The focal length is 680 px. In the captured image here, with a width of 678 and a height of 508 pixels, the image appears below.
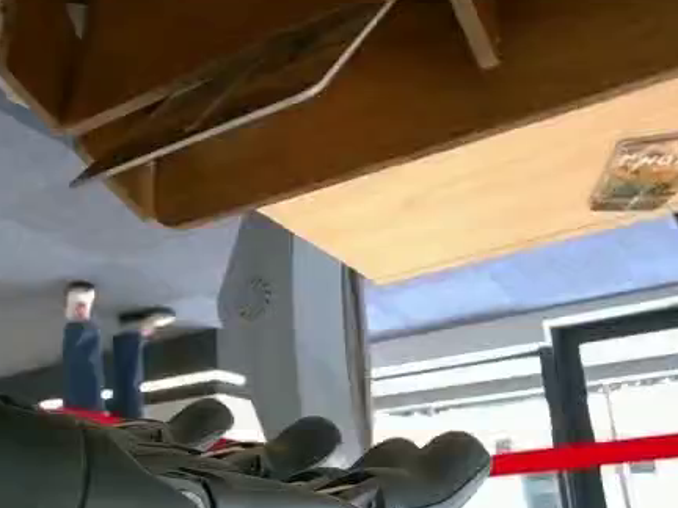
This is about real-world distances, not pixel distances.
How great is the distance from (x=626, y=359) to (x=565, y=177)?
311.1 cm

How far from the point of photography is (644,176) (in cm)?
48.0

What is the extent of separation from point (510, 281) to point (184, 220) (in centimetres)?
272.7

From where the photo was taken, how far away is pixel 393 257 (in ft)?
2.007

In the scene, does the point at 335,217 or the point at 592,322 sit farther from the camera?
the point at 592,322

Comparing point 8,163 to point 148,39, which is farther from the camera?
point 8,163

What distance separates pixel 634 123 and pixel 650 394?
3215 mm

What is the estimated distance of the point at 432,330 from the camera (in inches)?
133.84

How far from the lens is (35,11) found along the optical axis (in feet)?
0.570

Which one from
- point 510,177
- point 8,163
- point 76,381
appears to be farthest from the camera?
point 76,381

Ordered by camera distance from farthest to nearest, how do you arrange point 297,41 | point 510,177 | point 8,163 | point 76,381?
point 76,381, point 8,163, point 510,177, point 297,41

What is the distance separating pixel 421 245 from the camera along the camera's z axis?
0.587 meters

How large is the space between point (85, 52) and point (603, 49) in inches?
4.99

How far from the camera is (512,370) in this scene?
3.606 m

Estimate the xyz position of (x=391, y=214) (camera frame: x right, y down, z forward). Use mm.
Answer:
(40, -30, 525)

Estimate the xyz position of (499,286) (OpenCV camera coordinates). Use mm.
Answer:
(663, 136, 2854)

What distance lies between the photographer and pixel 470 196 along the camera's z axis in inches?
19.96

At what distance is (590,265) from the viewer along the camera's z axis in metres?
2.688

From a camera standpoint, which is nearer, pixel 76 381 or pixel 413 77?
pixel 413 77

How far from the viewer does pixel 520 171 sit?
476 millimetres

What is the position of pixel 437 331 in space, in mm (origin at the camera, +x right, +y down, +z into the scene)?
(482, 388, 3387)

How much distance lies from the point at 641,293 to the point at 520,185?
2.758m

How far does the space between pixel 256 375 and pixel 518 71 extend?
121.0 centimetres
